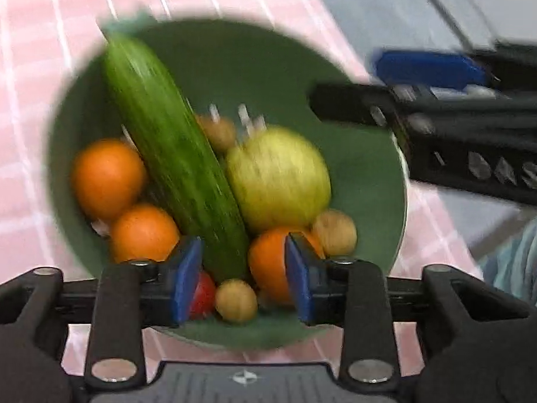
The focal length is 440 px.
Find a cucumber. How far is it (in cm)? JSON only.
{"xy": [158, 119], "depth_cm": 21.7}
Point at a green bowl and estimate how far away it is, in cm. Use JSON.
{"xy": [223, 64], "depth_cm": 28.6}
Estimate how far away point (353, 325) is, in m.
0.074
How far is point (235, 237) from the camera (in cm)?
23.6
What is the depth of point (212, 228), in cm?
23.0
